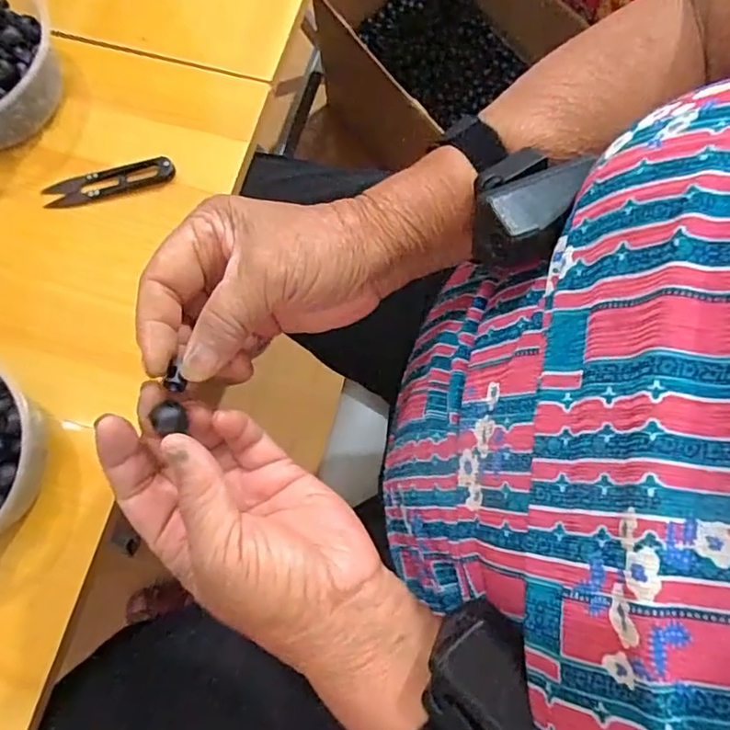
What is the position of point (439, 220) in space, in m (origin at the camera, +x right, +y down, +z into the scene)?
(0.036, -0.069, 0.265)

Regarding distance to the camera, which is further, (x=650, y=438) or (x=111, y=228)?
(x=111, y=228)

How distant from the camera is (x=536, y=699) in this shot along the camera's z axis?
0.194 meters

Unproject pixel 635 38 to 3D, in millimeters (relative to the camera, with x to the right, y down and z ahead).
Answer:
(129, -156, 263)

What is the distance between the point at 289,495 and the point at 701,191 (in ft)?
0.687

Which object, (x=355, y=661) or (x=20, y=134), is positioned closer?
(x=355, y=661)

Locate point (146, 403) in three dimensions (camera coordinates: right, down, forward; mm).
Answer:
(-99, 17, 249)

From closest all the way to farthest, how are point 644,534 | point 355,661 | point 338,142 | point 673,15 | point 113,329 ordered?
point 644,534 → point 355,661 → point 673,15 → point 113,329 → point 338,142

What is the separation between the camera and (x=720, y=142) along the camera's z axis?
18.2 centimetres

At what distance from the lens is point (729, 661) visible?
0.147 metres

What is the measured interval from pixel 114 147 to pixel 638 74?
37.2cm

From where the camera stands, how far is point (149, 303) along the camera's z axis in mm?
246

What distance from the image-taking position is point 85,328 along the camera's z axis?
1.329 ft

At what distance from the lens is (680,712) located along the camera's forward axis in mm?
149

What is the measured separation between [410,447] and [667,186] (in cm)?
18.7

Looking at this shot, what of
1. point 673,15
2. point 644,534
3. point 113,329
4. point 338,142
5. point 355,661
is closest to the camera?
point 644,534

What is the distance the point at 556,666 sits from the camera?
187 millimetres

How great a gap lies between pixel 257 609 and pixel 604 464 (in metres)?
0.146

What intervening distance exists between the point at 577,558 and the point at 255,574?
0.404 ft

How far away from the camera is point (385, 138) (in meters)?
0.890

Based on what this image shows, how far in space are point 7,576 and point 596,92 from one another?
1.481 feet

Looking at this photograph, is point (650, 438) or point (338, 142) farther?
point (338, 142)

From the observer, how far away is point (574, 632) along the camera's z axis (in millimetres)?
182
